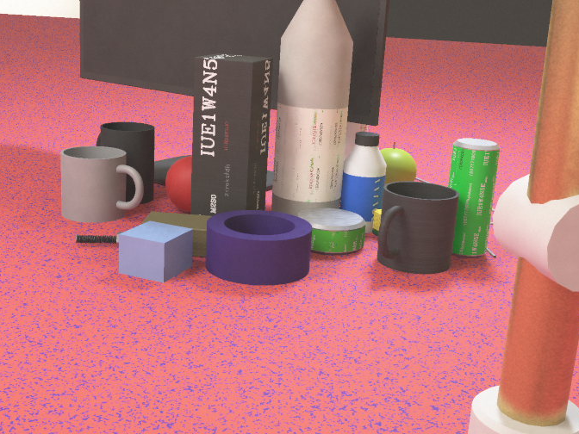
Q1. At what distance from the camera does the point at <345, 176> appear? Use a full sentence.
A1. The camera is separated from the point at <345, 176> by 101.7 cm.

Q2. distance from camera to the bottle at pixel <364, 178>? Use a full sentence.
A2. The distance between the lens and the bottle at pixel <364, 178> is 100.2 cm.

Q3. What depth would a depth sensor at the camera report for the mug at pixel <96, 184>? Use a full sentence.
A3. From the lens, the mug at pixel <96, 184> is about 98.1 cm away.

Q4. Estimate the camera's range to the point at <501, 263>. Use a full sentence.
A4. The photo places the point at <501, 263> at a depth of 94.0 cm.

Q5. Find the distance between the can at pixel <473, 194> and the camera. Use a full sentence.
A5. Relative to the camera, the can at pixel <473, 194> sits at a depth of 92.4 cm.

